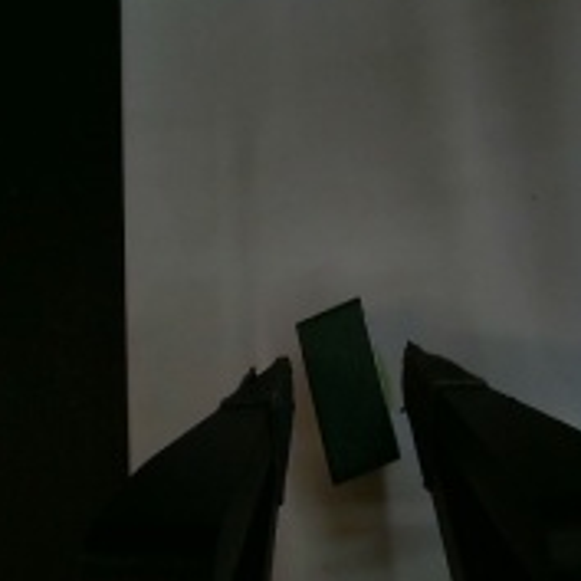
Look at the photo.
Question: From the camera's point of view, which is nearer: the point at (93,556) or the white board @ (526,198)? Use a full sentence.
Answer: Of the point at (93,556) and the white board @ (526,198), nearest the camera position is the point at (93,556).

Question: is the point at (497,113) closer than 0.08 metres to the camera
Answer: No

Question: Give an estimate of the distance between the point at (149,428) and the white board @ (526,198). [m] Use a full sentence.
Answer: In the real scene, the point at (149,428) and the white board @ (526,198) are separated by 0.150 metres, point to point.

